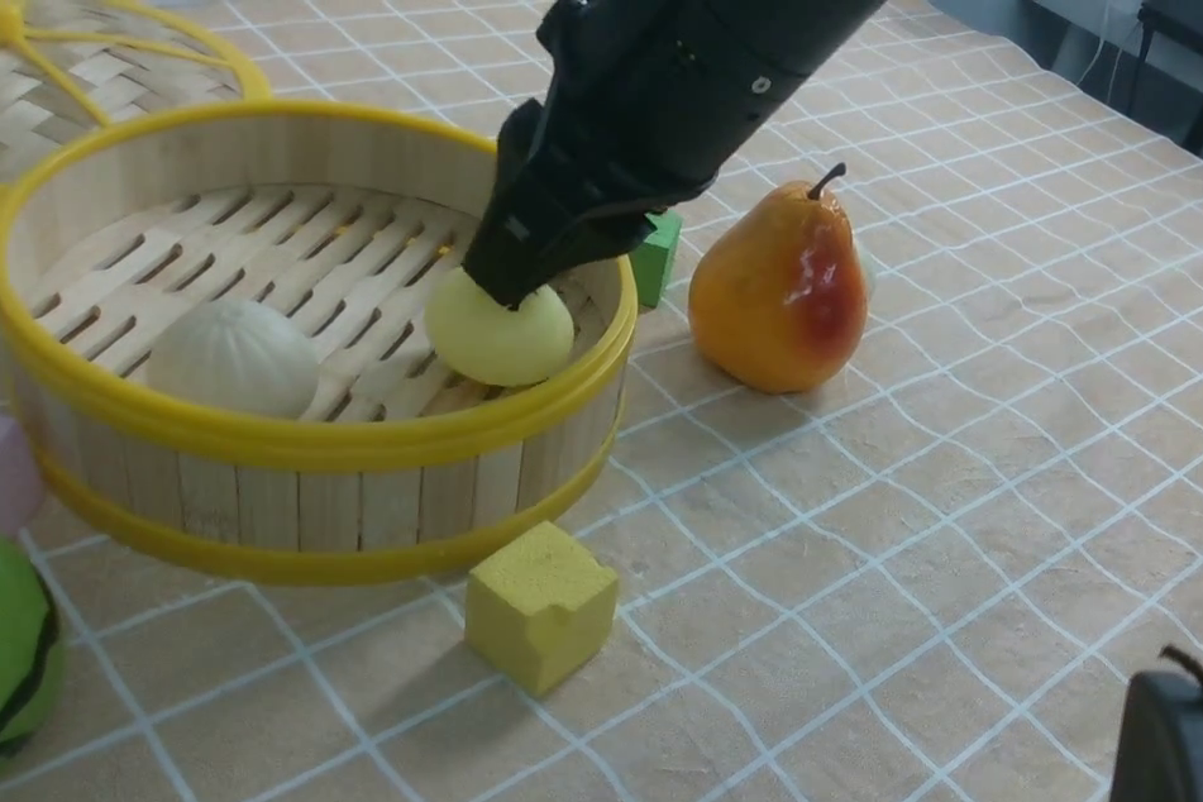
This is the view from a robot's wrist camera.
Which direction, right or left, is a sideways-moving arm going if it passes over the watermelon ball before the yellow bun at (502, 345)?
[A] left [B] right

B

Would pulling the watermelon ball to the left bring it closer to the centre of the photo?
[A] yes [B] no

B

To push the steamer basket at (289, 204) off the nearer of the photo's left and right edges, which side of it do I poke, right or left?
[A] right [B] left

A

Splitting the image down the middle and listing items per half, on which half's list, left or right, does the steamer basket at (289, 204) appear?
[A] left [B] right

A

